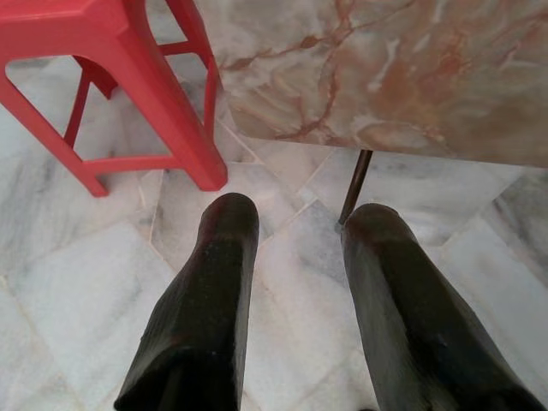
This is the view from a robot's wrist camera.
Input: What's the distance to the floor near column 283, row 283 from the camera position (mm)?
Output: Close to 718 mm.
Input: Can you tell how far pixel column 50, row 35 is from the camera (mm)?
Output: Approximately 452 mm.
Input: Pixel column 312, row 346 — depth (mm)?
Output: Approximately 662 mm.
Input: does the camera sit more than 220 mm from pixel column 264, row 108
Reply YES or NO.
Output: YES.
